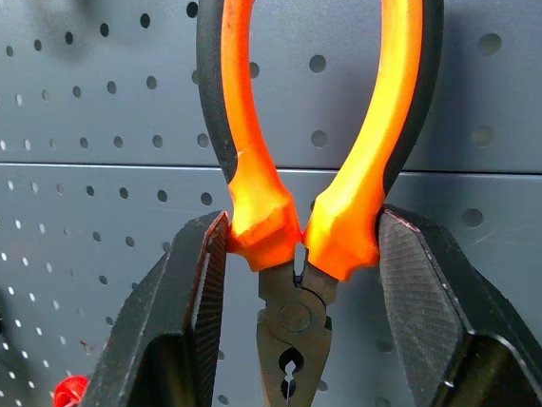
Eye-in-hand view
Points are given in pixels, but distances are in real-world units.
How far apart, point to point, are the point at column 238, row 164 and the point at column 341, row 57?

65 mm

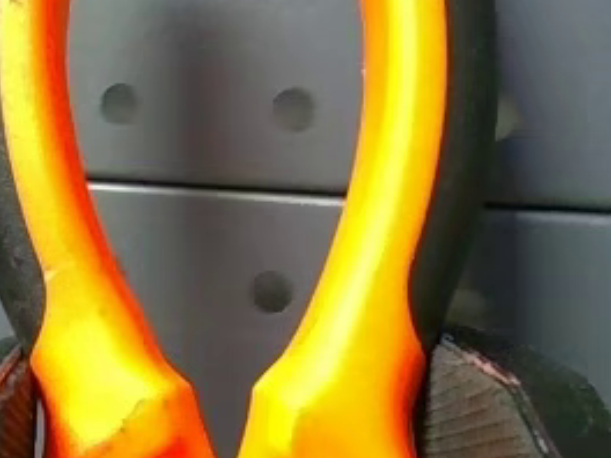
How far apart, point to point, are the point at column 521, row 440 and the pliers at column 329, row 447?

17 mm

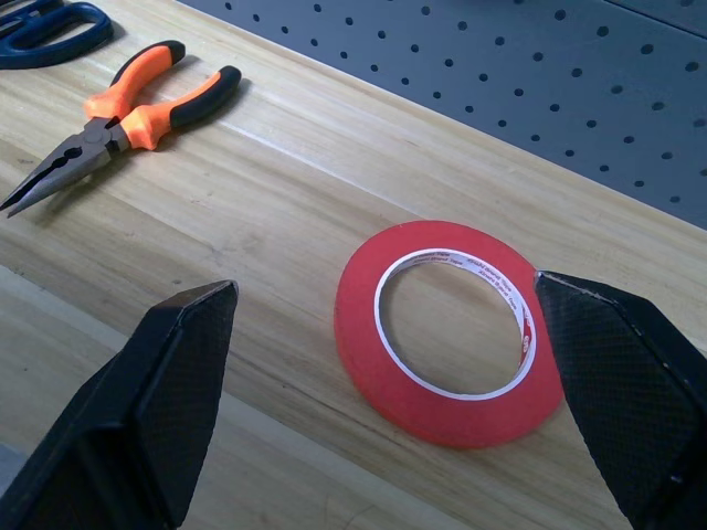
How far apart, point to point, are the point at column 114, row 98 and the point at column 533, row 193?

260 mm

